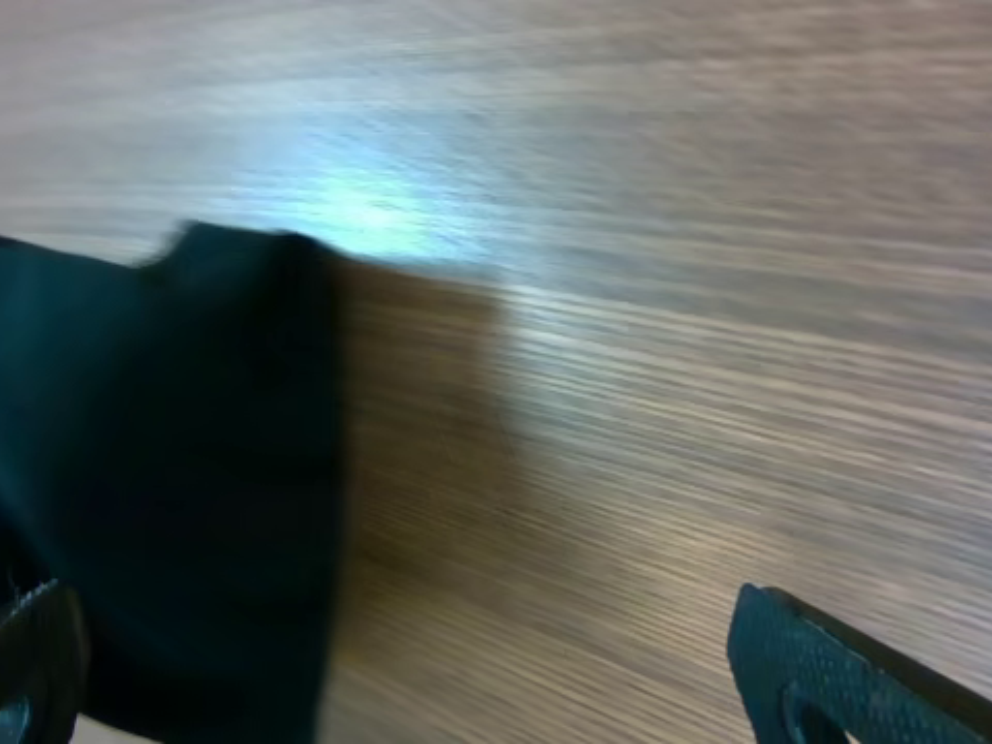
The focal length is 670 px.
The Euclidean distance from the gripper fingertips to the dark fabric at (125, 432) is 12 centimetres.
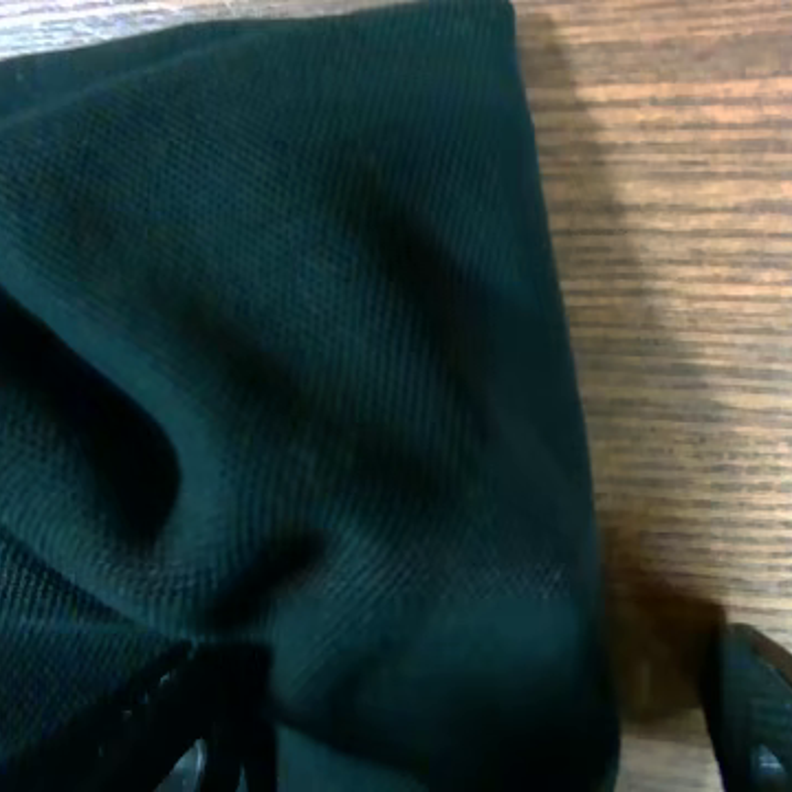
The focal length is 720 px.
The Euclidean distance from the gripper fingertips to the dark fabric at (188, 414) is 5 centimetres.
